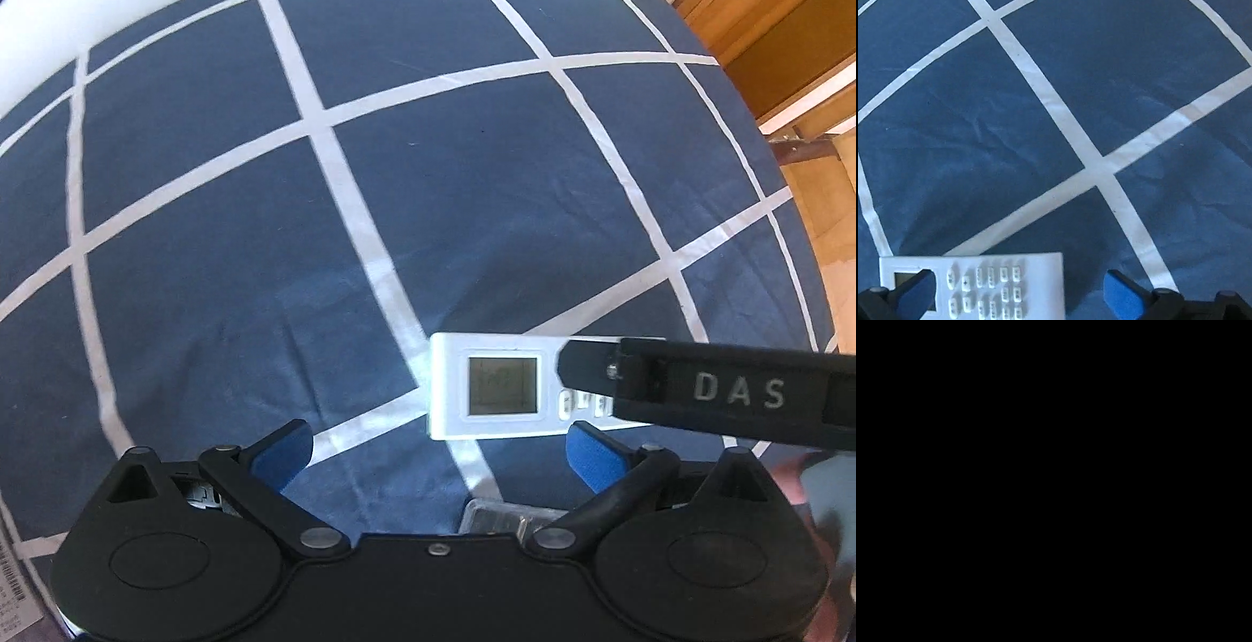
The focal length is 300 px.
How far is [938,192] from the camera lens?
0.610 feet

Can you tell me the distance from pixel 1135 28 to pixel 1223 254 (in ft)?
0.540

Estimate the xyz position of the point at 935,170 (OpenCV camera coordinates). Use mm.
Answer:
(-81, 6, 190)

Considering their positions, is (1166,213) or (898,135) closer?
(1166,213)

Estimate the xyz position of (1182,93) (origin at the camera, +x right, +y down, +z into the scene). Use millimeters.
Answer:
(86, -46, 184)

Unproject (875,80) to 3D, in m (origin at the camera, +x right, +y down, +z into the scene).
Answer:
(-0.155, -0.077, 0.223)

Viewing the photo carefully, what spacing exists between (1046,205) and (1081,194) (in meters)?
0.022

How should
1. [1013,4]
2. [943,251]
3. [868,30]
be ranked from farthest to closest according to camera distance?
[868,30] > [1013,4] > [943,251]

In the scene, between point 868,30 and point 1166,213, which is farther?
point 868,30

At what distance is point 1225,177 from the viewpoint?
16.6 centimetres

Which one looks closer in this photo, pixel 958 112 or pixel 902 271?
pixel 902 271

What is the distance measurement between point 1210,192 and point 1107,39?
0.124m

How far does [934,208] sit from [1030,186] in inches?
2.61

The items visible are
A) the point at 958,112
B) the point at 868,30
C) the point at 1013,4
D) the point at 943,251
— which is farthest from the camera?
the point at 868,30

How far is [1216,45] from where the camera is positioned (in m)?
0.191

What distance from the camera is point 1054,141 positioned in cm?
18.5

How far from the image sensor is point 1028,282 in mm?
146

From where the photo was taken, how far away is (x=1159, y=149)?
0.176 m

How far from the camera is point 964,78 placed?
207mm

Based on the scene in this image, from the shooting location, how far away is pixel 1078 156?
181 millimetres

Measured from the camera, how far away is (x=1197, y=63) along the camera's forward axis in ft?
0.618

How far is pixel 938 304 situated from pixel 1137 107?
17.1 cm

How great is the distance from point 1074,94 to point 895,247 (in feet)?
0.531
